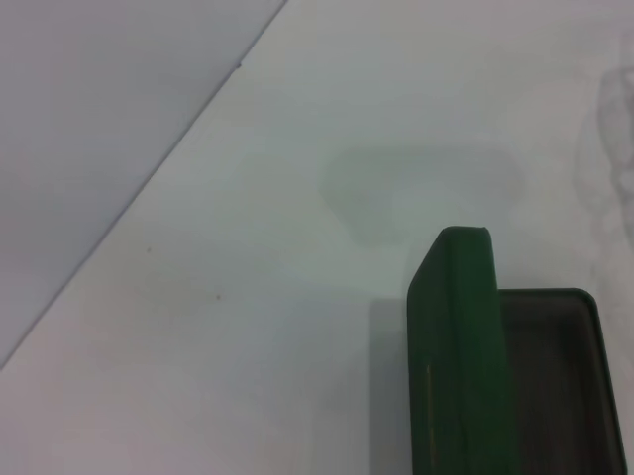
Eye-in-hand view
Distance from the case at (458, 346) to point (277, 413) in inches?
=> ~4.3 inches
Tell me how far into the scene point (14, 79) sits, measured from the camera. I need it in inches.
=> ~9.6 inches
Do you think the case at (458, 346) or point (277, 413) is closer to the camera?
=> the case at (458, 346)
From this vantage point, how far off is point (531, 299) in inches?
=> ~10.9 inches
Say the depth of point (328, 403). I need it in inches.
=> ~10.6 inches
